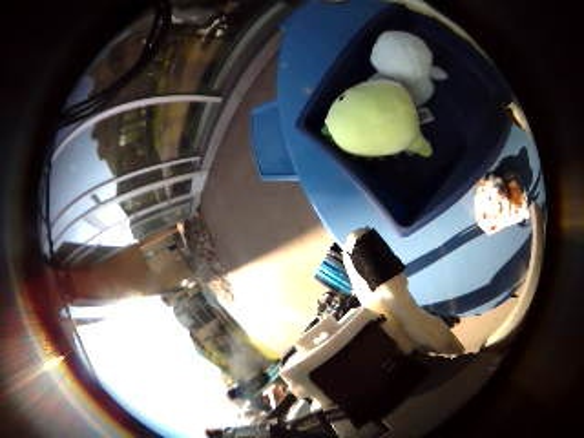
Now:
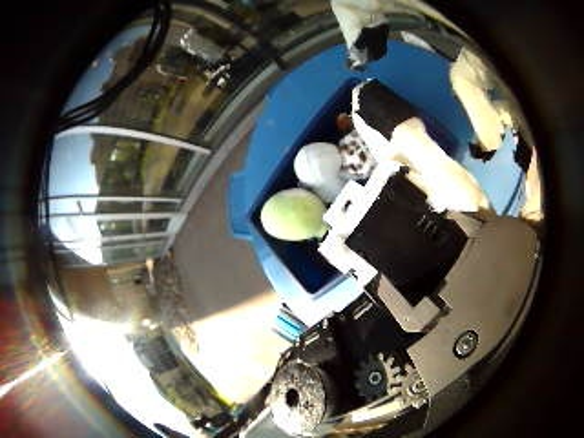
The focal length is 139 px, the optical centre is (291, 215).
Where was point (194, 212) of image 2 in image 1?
[215, 168]
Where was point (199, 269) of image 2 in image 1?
[229, 222]
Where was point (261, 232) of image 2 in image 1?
[325, 143]
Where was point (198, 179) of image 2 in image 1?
[213, 132]
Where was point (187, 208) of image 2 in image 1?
[207, 165]
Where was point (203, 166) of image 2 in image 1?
[216, 118]
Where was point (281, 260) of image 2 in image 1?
[363, 182]
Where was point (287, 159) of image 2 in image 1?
[357, 44]
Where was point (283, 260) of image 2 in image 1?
[365, 182]
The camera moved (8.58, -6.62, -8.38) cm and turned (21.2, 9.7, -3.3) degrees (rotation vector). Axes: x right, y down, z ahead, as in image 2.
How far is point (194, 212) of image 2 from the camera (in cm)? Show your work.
Match in image 1: (215, 168)
Lens distortion: too large to triangulate
Depth ≈ 216.1 cm
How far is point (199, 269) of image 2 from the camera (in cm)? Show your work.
Match in image 1: (229, 222)
Lens distortion: too large to triangulate
Depth ≈ 218.9 cm
